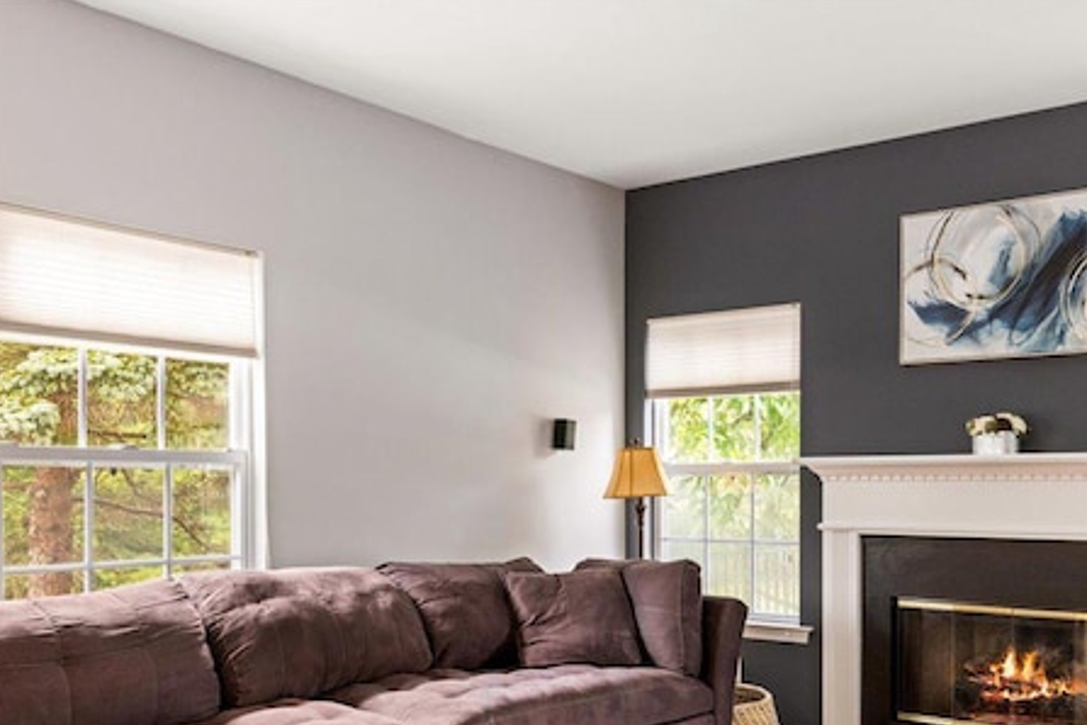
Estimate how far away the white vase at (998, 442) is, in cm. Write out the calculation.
Edges: (971, 446), (1019, 442)
Physical size ~ 19.0 cm
Size in the image = sqrt((1019 - 971)**2 + (446 - 442)**2) = 48 px
Focal length ~ 1110 px
Distance = focal length * physical size / size in the image = 1110 * 19.0 / 48 = 439.4 cm
